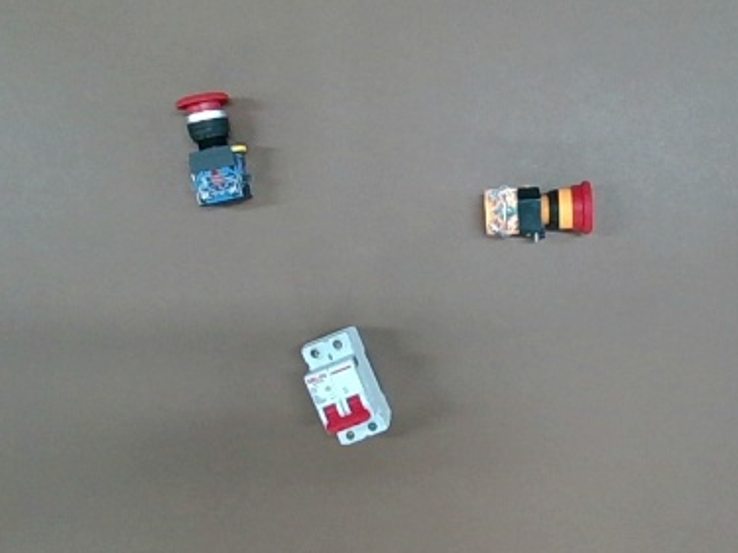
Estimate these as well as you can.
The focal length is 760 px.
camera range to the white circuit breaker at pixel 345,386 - 52 centimeters.
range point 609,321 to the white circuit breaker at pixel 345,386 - 20 centimeters.
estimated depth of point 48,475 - 63 centimeters.
